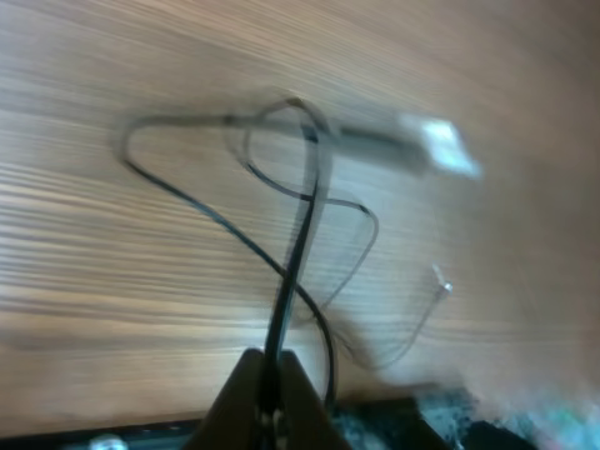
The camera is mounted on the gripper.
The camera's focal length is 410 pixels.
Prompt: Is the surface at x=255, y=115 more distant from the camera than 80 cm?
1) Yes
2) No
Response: 2) No

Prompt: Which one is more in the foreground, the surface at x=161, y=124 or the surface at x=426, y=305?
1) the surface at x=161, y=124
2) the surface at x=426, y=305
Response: 1) the surface at x=161, y=124

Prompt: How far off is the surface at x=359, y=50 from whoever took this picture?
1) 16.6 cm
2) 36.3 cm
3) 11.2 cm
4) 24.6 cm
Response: 2) 36.3 cm

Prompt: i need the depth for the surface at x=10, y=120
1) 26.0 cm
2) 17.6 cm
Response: 1) 26.0 cm

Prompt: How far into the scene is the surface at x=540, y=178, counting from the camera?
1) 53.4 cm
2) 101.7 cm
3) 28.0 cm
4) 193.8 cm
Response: 1) 53.4 cm

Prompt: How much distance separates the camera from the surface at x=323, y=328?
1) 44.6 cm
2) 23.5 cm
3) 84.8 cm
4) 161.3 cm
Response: 1) 44.6 cm

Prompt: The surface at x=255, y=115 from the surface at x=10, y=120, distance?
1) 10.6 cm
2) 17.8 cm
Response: 2) 17.8 cm

